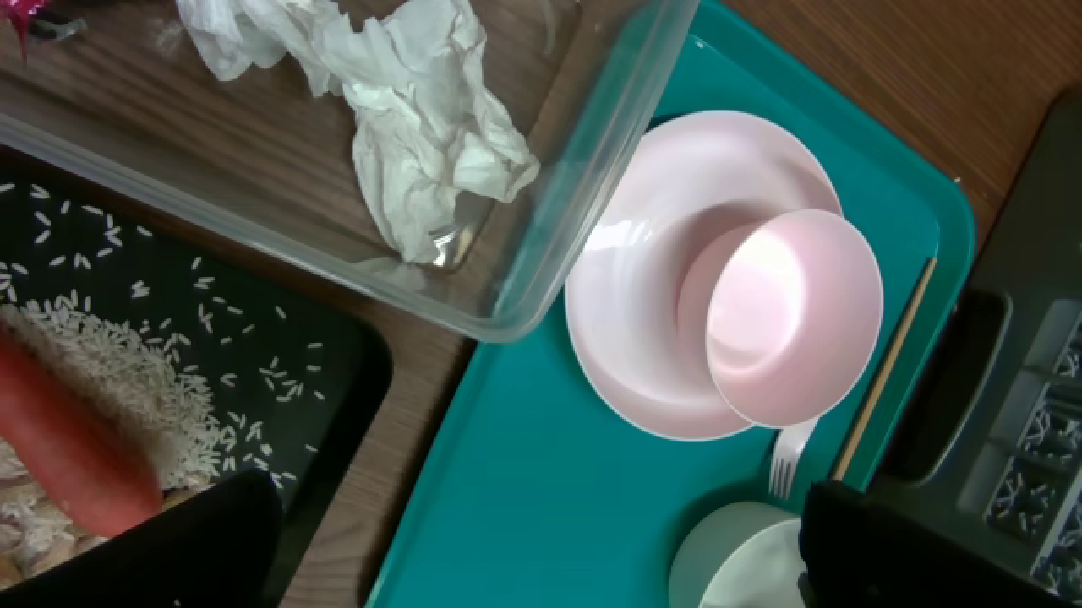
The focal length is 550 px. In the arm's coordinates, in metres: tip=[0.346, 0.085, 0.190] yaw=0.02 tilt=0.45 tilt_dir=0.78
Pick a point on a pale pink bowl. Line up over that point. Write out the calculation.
Pale pink bowl: pixel (783, 284)
Where the gripper would land: (413, 314)
Error right in the picture ≈ 0.225 m
Error up in the picture ≈ 0.010 m
Picture right, in the arm's axes = (cos(yaw), sin(yaw)) = (cos(0.02), sin(0.02)) = (1.000, 0.020)
Picture up, in the arm's axes = (-sin(yaw), cos(yaw)) = (-0.020, 1.000)
Move = error right * picture right + error up * picture up = 0.225 * (1.000, 0.020) + 0.010 * (-0.020, 1.000) = (0.225, 0.015) m
Target = tip + move = (0.346, 0.085) + (0.225, 0.015) = (0.571, 0.100) m
Length of the move = sqrt(0.225^2 + 0.015^2) = 0.225 m
Lined up before moving (within 0.02 m)? 0.225 >= 0.02, so no
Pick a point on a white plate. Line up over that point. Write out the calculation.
White plate: pixel (722, 171)
Where the gripper would land: (413, 314)
Error right in the picture ≈ 0.176 m
Error up in the picture ≈ 0.078 m
Picture right, in the arm's axes = (cos(yaw), sin(yaw)) = (cos(0.02), sin(0.02)) = (1.000, 0.020)
Picture up, in the arm's axes = (-sin(yaw), cos(yaw)) = (-0.020, 1.000)
Move = error right * picture right + error up * picture up = 0.176 * (1.000, 0.020) + 0.078 * (-0.020, 1.000) = (0.174, 0.082) m
Target = tip + move = (0.346, 0.085) + (0.174, 0.082) = (0.520, 0.167) m
Length of the move = sqrt(0.174^2 + 0.082^2) = 0.192 m
Lined up before moving (within 0.02 m)? 0.192 >= 0.02, so no
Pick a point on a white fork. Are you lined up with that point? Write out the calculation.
White fork: pixel (786, 473)
Where the gripper would land: (413, 314)
Error right in the picture ≈ 0.241 m
Error up in the picture ≈ -0.118 m
Picture right, in the arm's axes = (cos(yaw), sin(yaw)) = (cos(0.02), sin(0.02)) = (1.000, 0.020)
Picture up, in the arm's axes = (-sin(yaw), cos(yaw)) = (-0.020, 1.000)
Move = error right * picture right + error up * picture up = 0.241 * (1.000, 0.020) + (-0.118) * (-0.020, 1.000) = (0.243, -0.113) m
Target = tip + move = (0.346, 0.085) + (0.243, -0.113) = (0.589, -0.028) m
Length of the move = sqrt(0.243^2 + (-0.113)^2) = 0.268 m
Lined up (within 0.02 m)? 0.268 >= 0.02, so no
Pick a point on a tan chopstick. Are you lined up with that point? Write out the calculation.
Tan chopstick: pixel (930, 267)
Where the gripper would land: (413, 314)
Error right in the picture ≈ 0.359 m
Error up in the picture ≈ 0.019 m
Picture right, in the arm's axes = (cos(yaw), sin(yaw)) = (cos(0.02), sin(0.02)) = (1.000, 0.020)
Picture up, in the arm's axes = (-sin(yaw), cos(yaw)) = (-0.020, 1.000)
Move = error right * picture right + error up * picture up = 0.359 * (1.000, 0.020) + 0.019 * (-0.020, 1.000) = (0.359, 0.026) m
Target = tip + move = (0.346, 0.085) + (0.359, 0.026) = (0.705, 0.111) m
Length of the move = sqrt(0.359^2 + 0.026^2) = 0.360 m
Lined up (within 0.02 m)? 0.360 >= 0.02, so no
